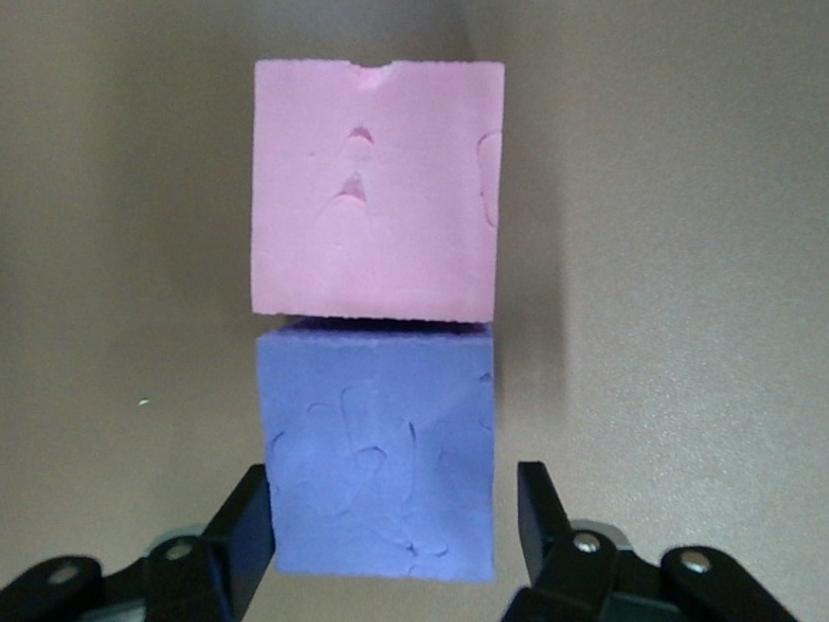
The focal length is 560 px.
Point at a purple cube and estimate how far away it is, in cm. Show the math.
Pixel: (374, 477)
Edges: (375, 324), (375, 575)
Span in the image = 575 - 324 = 251 px
True span ≈ 6.4 cm
Distance from the camera = focal length · true span / span in the image = 560 · 6.4 / 251 = 14.3 cm
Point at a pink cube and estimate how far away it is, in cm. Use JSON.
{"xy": [377, 189], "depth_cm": 13.4}
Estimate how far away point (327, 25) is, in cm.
18.9
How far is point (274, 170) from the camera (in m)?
0.135
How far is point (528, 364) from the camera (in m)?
0.189
